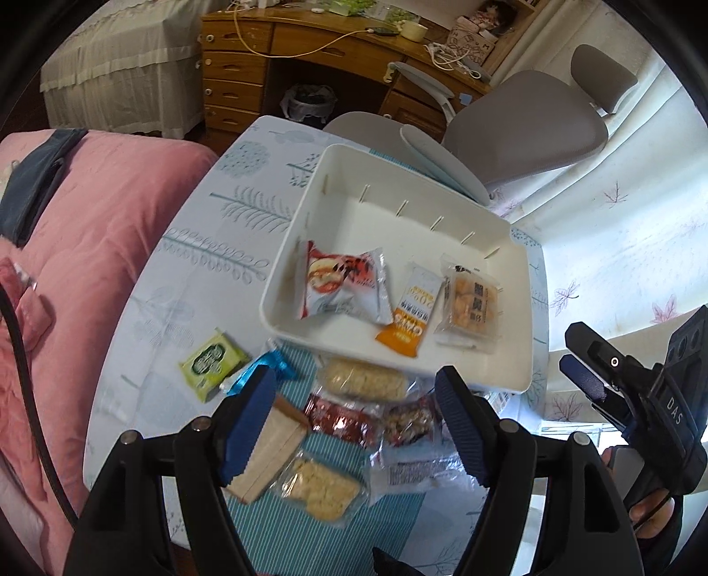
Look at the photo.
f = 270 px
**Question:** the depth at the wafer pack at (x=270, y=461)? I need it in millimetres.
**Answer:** 236 mm

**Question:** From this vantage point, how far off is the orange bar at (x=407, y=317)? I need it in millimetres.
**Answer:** 326 mm

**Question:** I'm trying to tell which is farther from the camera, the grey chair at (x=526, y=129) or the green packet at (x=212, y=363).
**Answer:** the grey chair

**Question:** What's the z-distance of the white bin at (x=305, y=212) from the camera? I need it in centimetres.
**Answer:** 27.7 cm

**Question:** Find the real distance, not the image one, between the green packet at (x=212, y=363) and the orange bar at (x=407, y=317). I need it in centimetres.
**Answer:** 22.9 cm

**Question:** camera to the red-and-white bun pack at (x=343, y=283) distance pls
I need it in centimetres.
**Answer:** 27.4 cm

